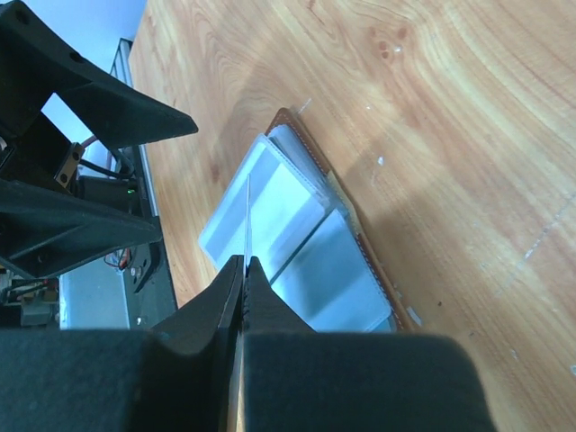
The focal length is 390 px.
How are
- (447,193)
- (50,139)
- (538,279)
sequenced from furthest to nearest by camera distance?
(50,139)
(447,193)
(538,279)

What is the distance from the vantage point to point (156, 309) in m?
0.38

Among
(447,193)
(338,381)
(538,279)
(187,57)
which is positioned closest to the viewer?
(338,381)

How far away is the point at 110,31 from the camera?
1.882 ft

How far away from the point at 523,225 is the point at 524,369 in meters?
0.05

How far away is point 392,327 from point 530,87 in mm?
97

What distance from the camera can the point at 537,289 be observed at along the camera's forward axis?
0.427 ft

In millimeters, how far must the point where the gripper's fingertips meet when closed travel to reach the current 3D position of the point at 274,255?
69

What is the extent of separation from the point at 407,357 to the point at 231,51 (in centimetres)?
31.4

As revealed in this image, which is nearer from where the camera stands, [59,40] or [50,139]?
[59,40]

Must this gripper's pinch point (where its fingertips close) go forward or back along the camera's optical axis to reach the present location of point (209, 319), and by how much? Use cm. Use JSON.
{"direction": "back", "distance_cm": 6.4}

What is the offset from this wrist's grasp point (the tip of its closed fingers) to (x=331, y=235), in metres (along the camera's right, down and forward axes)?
(0.037, -0.009, 0.039)

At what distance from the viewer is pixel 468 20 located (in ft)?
0.51

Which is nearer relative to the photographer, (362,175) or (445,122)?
(445,122)

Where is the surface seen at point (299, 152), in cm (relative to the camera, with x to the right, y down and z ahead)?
(0.6, -3.4, 21.1)

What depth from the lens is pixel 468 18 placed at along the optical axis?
0.16m

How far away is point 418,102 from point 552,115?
52 millimetres

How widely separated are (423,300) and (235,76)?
0.22 meters

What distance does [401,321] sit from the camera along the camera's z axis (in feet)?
0.55

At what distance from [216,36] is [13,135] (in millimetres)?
190

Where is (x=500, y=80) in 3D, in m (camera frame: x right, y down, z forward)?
(0.077, -0.049, 0.144)

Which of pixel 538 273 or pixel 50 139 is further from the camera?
pixel 50 139

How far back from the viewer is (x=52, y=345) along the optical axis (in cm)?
3.2

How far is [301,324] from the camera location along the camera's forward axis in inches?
3.33

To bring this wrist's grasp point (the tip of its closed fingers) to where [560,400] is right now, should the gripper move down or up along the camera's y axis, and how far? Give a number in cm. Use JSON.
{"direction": "down", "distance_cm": 3.8}

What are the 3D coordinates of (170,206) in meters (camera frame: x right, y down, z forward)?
(-0.117, -0.009, 0.379)

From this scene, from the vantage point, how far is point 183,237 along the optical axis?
1.147 ft
